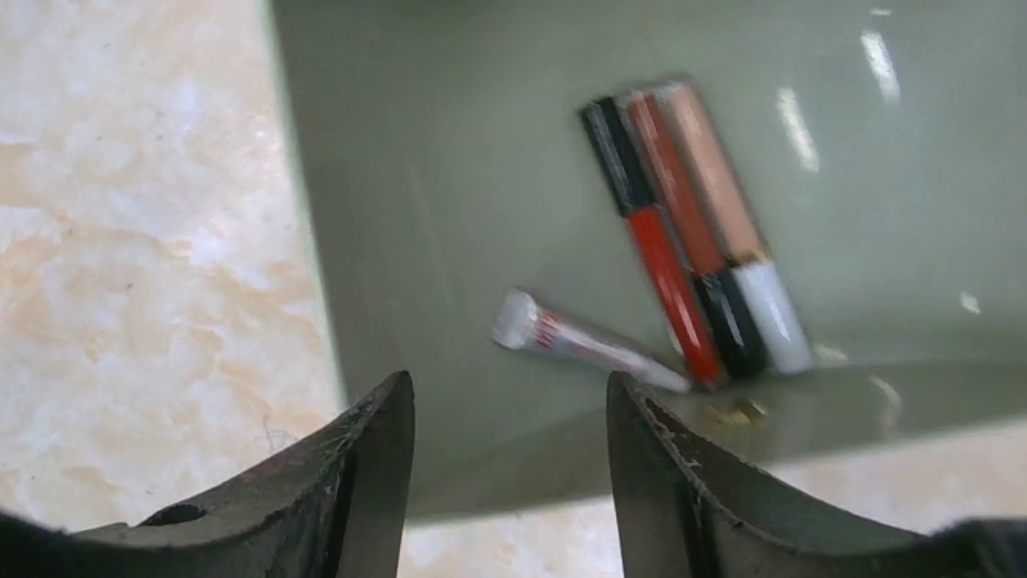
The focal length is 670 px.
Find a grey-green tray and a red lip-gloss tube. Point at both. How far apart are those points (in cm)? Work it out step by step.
Grey-green tray: at (923, 59), depth ≈ 20.6 cm
Red lip-gloss tube: at (607, 135), depth ≈ 22.2 cm
Difference in the image plane ≈ 10.0 cm
Depth difference = 22.2 - 20.6 = 1.6 cm
Distance = √(difference in the image plane² + depth difference²) = √(10.0² + 1.6²) = 10.1 cm
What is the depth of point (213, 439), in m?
0.25
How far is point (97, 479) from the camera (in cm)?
24.8
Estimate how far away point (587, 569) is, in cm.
24.5
